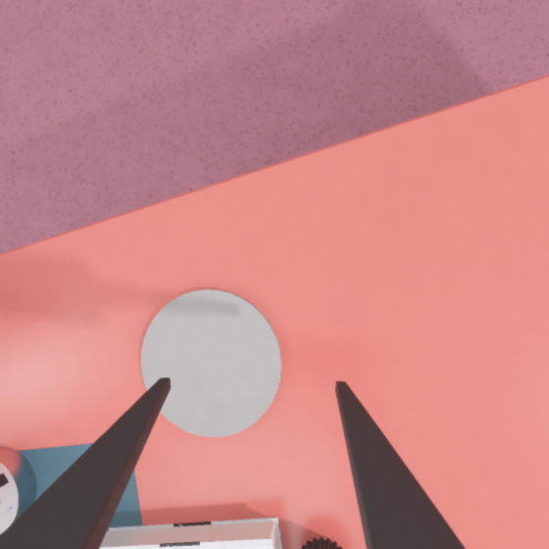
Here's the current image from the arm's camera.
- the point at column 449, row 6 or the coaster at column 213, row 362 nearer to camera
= coaster at column 213, row 362
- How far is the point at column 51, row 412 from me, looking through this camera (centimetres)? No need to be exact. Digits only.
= 26
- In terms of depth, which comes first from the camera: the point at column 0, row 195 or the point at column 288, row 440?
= point at column 288, row 440
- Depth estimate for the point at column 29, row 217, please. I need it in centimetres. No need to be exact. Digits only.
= 109
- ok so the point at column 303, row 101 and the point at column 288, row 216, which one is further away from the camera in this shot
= point at column 303, row 101
